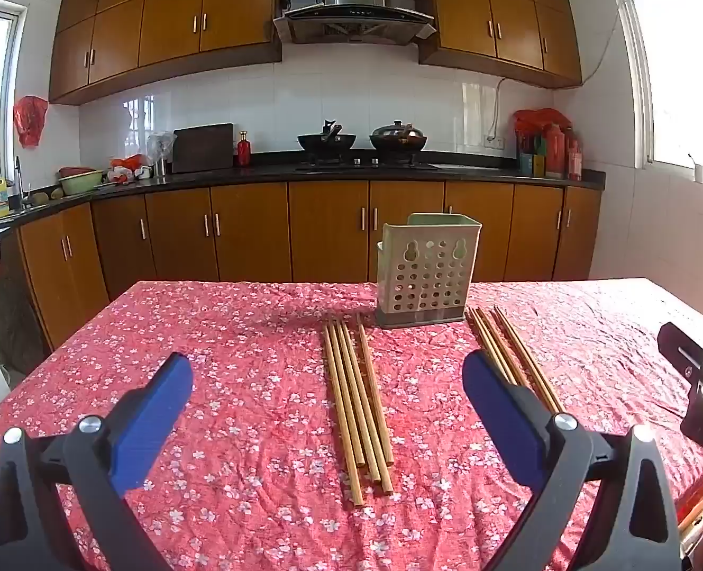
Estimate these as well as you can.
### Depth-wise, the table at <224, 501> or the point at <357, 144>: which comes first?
The table at <224, 501>, by the look of it.

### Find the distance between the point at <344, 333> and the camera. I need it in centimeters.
Estimated at 42.4cm.

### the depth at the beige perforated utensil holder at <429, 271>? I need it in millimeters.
Around 419mm.

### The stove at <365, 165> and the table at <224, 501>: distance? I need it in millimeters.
About 1618mm.

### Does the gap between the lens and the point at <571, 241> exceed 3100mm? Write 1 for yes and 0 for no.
0

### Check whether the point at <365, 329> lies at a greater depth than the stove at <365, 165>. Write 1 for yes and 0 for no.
0

